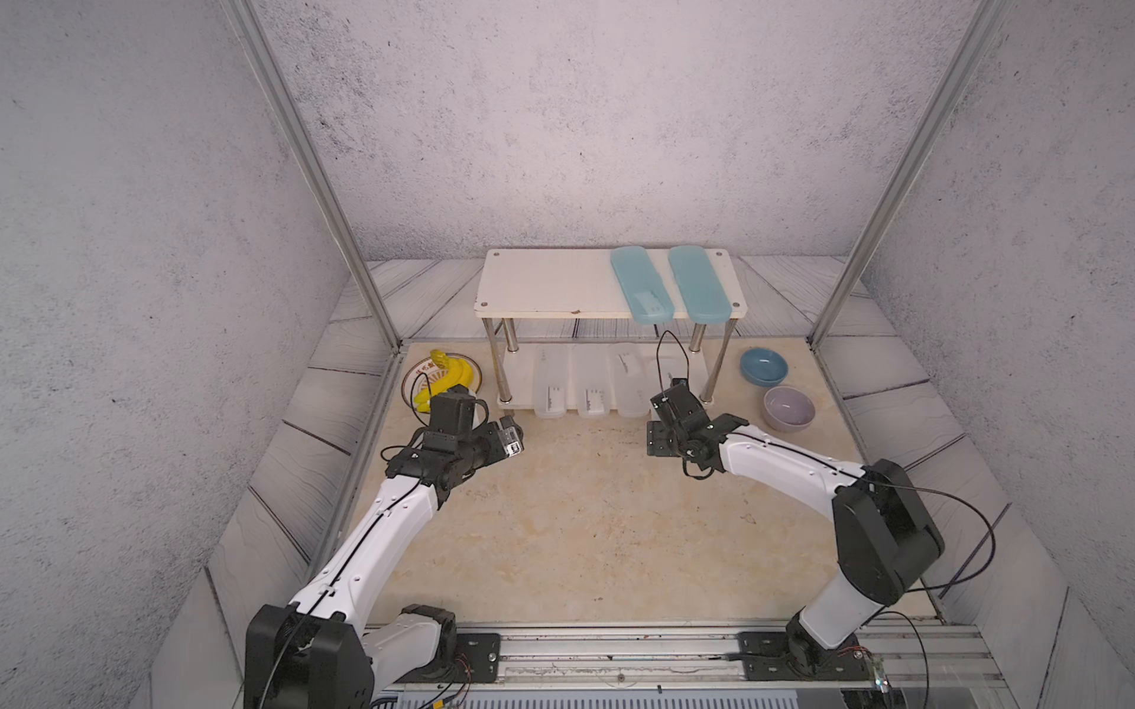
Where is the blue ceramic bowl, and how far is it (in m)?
(762, 366), 1.148 m
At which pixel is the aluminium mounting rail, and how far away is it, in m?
(713, 666), 0.744 m
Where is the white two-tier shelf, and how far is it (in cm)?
(564, 338), 127.2 cm
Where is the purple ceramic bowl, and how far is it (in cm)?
(788, 409), 105.1 cm
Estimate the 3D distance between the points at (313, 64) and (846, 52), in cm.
92.5
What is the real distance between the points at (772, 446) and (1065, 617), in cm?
50.9
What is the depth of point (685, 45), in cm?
76.6
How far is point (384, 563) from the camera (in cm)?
47.4
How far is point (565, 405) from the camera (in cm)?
100.6
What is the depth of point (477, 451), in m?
0.709
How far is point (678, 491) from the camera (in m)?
0.951
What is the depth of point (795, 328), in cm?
124.9
